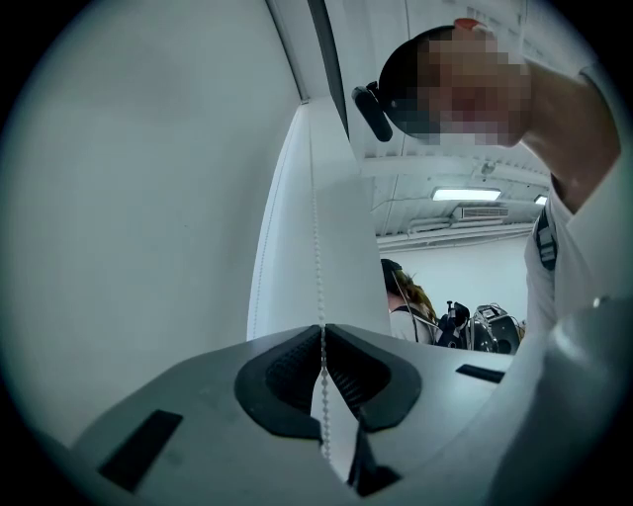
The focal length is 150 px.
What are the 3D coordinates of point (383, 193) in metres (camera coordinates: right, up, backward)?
(0.919, 0.849, -1.938)

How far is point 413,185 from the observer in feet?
5.733

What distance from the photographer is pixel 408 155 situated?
1374mm

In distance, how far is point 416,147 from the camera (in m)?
1.271

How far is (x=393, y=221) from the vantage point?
2.517 m

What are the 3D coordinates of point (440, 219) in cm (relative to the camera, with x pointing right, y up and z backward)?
(223.2, 60.6, -225.2)

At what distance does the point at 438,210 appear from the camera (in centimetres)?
213.2

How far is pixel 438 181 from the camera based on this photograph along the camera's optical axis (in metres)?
1.615

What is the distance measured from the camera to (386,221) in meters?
2.516

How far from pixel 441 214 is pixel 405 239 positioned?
0.948 metres

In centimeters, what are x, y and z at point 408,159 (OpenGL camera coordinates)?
(101.8, 105.3, -136.8)

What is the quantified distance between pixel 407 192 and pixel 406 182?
19.8 cm

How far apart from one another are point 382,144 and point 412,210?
1336 mm

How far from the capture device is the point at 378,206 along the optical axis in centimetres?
216.2

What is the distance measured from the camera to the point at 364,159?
1.477 metres
